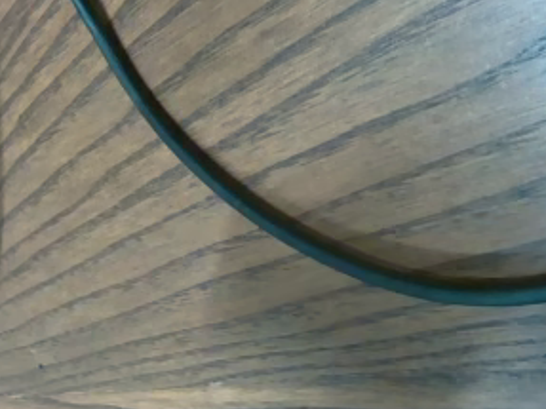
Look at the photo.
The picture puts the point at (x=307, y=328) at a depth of 5 inches.
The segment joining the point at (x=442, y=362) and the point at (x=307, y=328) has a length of 1 inch.
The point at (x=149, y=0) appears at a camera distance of 5 inches.
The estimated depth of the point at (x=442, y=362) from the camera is 4 inches.
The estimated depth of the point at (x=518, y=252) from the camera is 4 inches.
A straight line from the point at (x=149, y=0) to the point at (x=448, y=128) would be 3 inches long.
